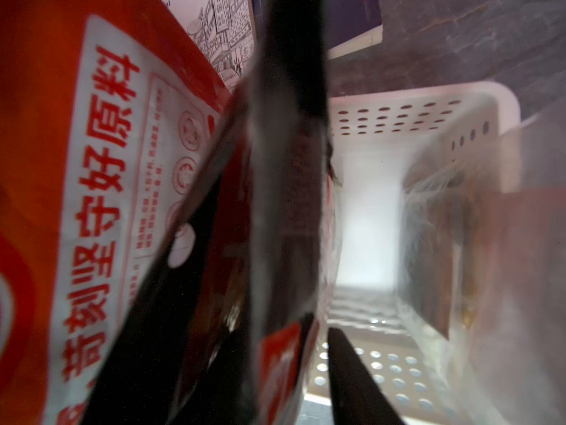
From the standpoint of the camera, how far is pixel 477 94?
0.489 ft

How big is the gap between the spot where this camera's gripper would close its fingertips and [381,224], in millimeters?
179

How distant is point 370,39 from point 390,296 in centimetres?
24.0

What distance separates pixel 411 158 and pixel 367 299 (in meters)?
0.139

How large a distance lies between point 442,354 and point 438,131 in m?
0.166

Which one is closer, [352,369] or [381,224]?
[352,369]

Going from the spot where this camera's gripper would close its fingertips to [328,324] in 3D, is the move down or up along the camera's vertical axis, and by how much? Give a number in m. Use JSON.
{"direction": "down", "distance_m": 0.064}

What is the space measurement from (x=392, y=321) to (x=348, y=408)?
0.205 metres

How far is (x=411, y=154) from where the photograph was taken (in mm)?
231

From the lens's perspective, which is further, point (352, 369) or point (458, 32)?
point (458, 32)

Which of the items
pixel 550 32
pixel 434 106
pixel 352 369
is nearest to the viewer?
pixel 352 369

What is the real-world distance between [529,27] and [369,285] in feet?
0.842

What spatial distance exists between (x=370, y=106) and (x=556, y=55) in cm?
17.7

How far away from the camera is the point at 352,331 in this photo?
250 mm

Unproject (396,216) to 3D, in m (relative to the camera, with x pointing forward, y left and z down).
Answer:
(0.236, -0.112, 0.004)

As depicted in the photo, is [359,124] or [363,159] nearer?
[359,124]

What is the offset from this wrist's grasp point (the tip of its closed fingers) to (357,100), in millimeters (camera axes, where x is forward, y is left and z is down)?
(78, -54, -126)

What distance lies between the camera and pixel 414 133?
0.707 ft

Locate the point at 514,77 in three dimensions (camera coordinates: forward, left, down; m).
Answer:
(0.209, -0.205, -0.111)

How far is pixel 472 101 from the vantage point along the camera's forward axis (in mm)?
155

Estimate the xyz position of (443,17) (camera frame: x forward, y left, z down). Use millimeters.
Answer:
(224, -153, -174)

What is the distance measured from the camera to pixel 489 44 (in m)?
0.213

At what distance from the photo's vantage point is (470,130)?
17.3cm

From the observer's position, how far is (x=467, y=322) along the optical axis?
5.51 inches

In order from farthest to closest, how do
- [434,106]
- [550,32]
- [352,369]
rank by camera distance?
[550,32] → [434,106] → [352,369]

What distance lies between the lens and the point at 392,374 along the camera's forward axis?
0.201 meters

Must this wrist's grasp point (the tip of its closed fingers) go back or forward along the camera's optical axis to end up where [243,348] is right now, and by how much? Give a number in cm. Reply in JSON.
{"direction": "back", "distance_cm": 3.8}
